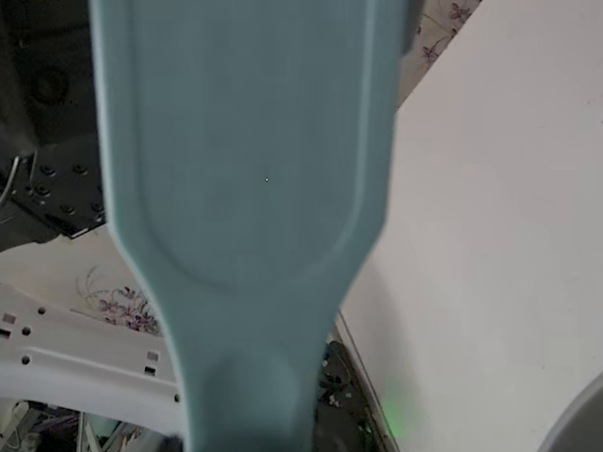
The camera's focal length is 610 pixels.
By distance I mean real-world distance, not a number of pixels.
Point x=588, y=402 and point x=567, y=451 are 0.9 in apart.
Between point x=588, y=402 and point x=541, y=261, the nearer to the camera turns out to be point x=588, y=402.
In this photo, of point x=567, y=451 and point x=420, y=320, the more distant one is point x=420, y=320.
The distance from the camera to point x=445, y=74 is 25.2 in.
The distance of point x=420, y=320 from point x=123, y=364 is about 9.9 in.
